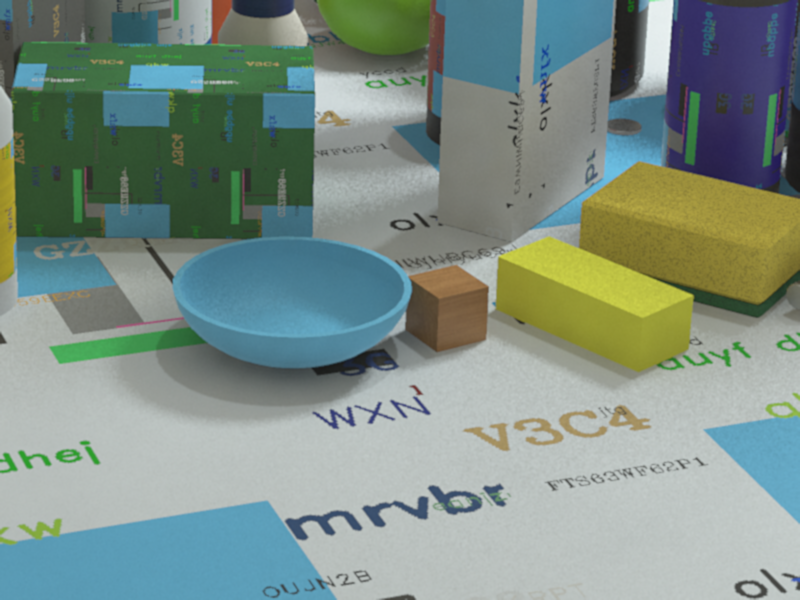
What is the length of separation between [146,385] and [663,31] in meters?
0.512

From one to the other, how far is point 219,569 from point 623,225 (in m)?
0.305

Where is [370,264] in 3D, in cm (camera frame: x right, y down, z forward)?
(-1.3, -1.5, 120.6)

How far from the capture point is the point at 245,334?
1133 mm

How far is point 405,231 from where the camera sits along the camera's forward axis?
1.296 meters

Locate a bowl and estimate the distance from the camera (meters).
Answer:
(291,299), 1.211 meters

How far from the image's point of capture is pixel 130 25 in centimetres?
136.4

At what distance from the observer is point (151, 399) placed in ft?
3.726

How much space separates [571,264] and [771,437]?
13.3cm

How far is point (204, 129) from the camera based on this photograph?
4.125 ft

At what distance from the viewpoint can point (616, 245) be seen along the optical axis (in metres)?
1.245

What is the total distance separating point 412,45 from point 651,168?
0.244m

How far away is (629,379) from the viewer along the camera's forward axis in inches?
45.88

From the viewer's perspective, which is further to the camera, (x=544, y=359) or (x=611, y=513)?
(x=544, y=359)

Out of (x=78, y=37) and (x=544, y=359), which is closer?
(x=544, y=359)

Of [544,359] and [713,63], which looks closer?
[544,359]

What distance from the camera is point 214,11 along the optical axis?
148.7 centimetres

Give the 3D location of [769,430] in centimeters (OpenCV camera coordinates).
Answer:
(14.8, 5.2, 112.8)
